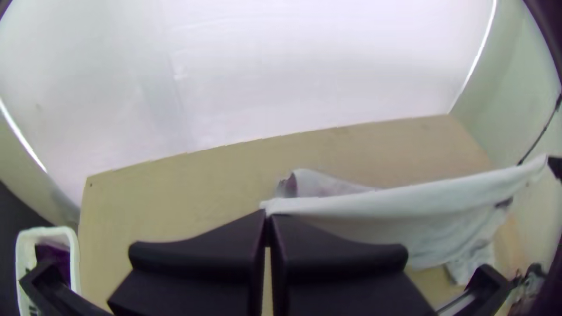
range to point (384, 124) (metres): 0.452
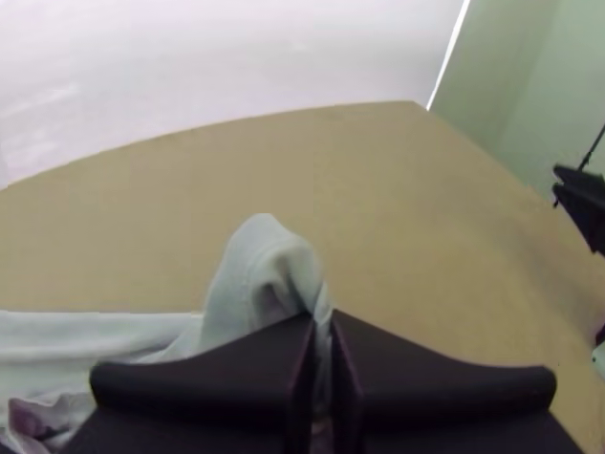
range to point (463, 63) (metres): 1.013
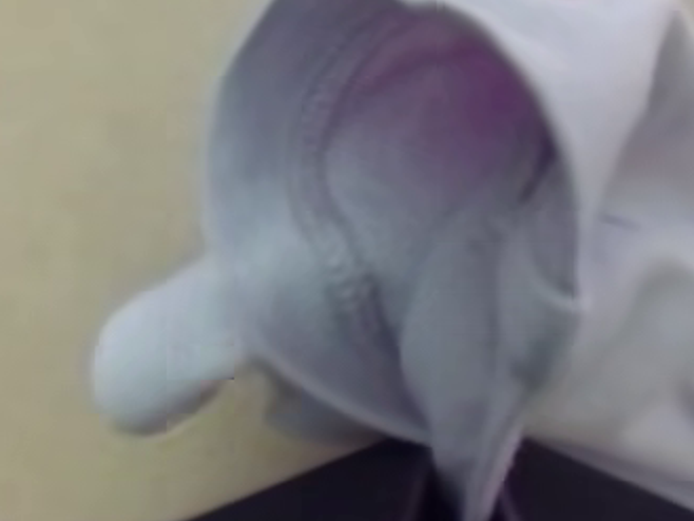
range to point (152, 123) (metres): 0.260
